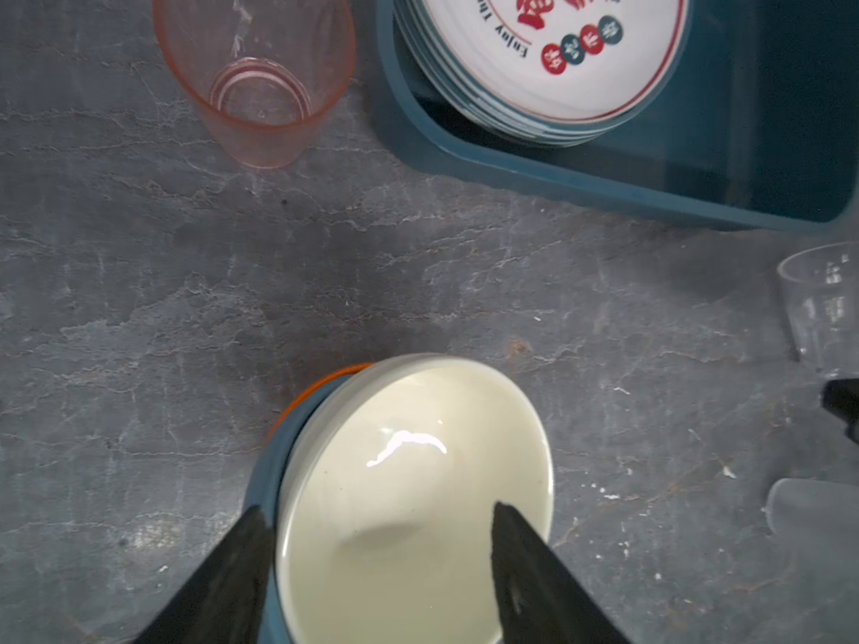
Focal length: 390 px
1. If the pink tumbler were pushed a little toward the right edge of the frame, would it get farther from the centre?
no
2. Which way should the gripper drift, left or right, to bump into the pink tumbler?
left
